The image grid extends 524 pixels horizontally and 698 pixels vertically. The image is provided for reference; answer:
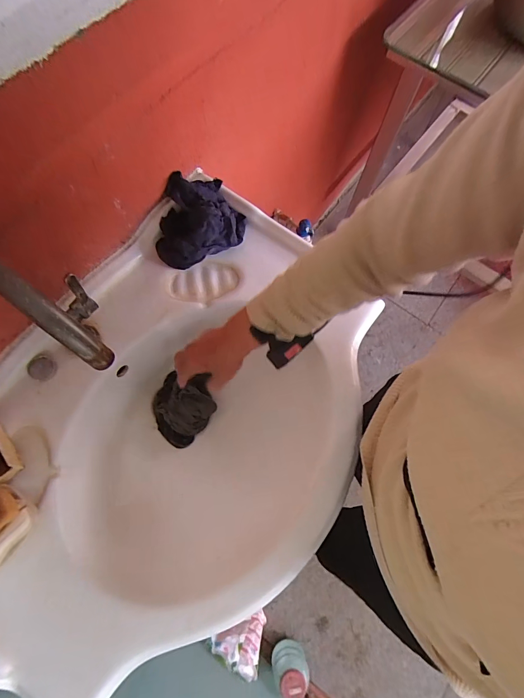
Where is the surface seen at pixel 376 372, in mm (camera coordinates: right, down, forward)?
(430, 89, 1277)

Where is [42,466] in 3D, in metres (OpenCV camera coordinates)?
(-0.303, 0.162, 0.470)

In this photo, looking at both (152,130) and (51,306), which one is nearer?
(51,306)

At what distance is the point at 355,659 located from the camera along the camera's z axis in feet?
3.280

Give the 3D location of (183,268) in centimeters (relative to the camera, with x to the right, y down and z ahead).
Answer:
(-13.2, -13.6, 57.3)

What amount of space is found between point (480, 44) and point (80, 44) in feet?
2.689

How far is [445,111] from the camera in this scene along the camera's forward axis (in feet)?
4.442

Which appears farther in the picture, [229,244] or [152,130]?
[229,244]

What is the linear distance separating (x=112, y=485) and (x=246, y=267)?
15.19 inches

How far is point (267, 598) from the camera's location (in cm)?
42.1

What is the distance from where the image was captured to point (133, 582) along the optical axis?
0.424m

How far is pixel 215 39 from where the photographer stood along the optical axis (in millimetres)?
448

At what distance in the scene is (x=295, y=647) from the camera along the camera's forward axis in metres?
0.971

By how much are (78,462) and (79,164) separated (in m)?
0.391

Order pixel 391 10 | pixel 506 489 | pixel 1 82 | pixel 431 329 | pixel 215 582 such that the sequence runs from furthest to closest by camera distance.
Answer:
pixel 431 329 > pixel 391 10 > pixel 215 582 > pixel 1 82 > pixel 506 489

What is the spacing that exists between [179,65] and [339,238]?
31.8 cm

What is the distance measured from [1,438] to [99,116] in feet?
1.375

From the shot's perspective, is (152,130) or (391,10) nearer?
(152,130)

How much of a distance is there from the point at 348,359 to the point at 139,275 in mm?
365

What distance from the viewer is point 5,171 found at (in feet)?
1.066

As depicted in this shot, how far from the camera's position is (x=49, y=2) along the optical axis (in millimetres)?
293

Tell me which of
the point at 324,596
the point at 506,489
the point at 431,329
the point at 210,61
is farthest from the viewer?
the point at 431,329

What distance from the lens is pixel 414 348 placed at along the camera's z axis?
1.359 m
